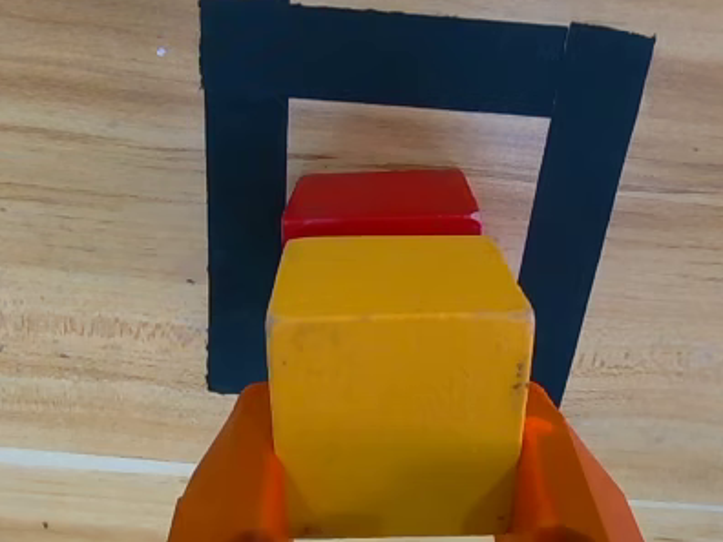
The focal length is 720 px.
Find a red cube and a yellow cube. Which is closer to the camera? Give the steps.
Red cube: pixel (380, 203), depth ≈ 14.9 cm
Yellow cube: pixel (398, 382), depth ≈ 10.8 cm
Compare the depths: 10.8 < 14.9
Answer: yellow cube
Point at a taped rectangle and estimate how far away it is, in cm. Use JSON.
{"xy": [245, 190], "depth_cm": 17.9}
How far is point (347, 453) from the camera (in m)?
0.11
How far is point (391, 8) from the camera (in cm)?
15.8
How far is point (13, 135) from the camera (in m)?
0.17
